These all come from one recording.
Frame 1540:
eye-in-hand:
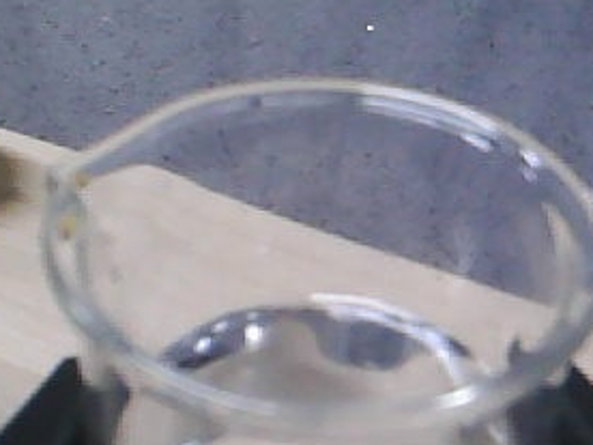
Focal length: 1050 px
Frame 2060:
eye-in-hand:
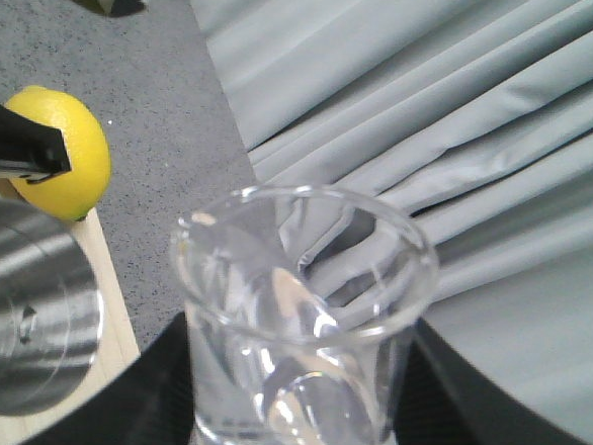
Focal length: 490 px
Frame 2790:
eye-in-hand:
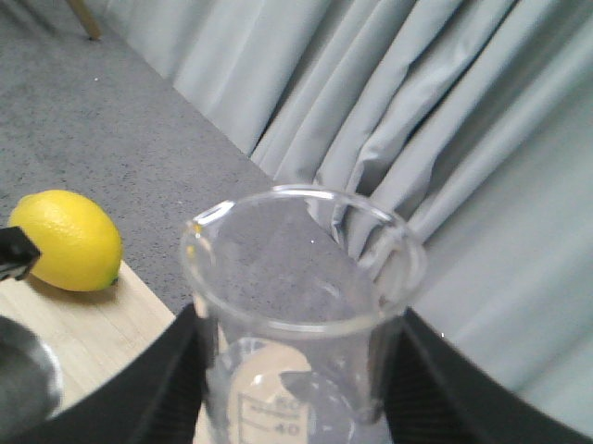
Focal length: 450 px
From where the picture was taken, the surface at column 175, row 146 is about 0.628 m away.
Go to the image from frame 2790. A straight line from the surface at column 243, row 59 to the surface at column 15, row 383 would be 0.626 m long.
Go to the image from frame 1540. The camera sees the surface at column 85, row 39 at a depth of 0.497 m.
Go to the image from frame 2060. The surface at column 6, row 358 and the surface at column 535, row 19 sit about 0.596 m from each other.
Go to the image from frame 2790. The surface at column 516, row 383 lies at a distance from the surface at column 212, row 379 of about 0.620 m.
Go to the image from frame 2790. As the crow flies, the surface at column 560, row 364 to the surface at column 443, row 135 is 0.325 m.
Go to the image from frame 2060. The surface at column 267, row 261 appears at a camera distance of 0.186 m.
